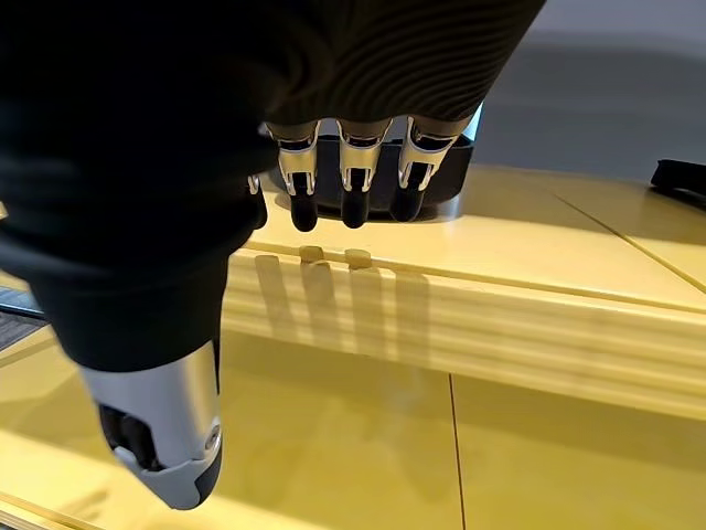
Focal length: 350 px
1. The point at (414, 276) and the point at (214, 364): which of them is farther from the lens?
point at (414, 276)
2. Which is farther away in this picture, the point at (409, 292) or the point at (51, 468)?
point at (51, 468)
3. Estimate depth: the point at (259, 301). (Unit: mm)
181
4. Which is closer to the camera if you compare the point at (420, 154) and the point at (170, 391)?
point at (170, 391)
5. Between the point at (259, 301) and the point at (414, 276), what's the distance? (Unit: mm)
80
